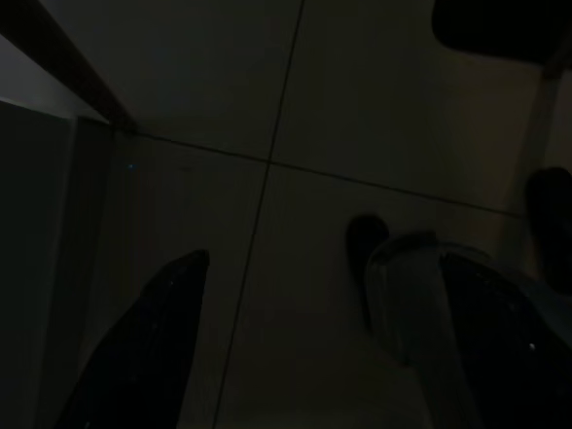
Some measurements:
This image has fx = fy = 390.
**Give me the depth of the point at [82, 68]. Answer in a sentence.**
The depth is 17.8 inches.

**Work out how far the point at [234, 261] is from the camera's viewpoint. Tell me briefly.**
Roughly 25.6 inches from the viewpoint.

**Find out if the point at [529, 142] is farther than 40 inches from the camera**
no

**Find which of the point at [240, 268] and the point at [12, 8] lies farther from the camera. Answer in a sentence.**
I think the point at [240, 268].

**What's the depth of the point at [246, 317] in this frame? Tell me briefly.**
Depth: 25.8 inches.

